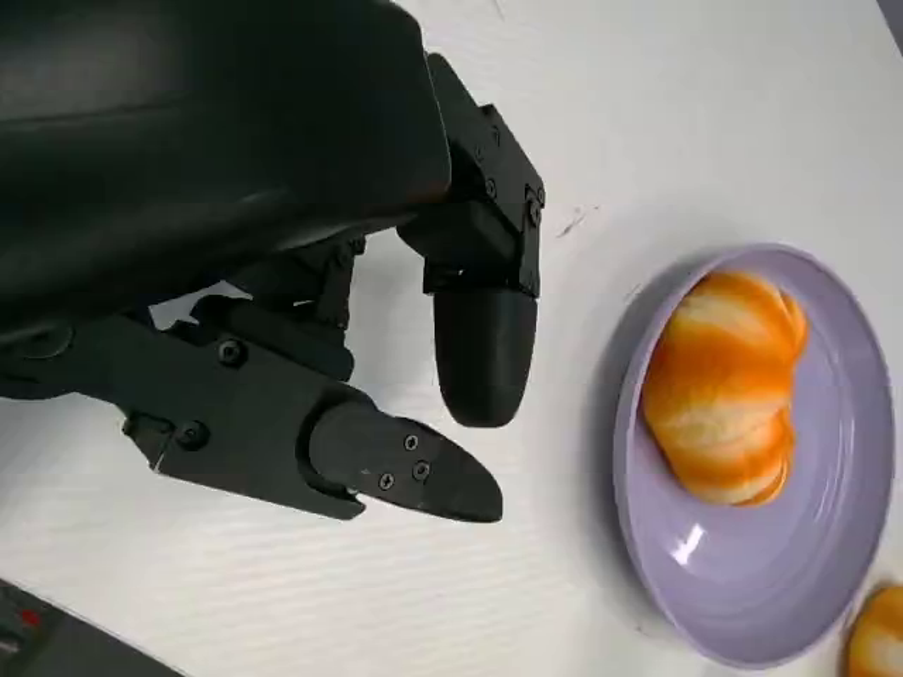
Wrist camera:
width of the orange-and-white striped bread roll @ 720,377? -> 0.057 m
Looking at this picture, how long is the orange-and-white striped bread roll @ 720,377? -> 0.101 m
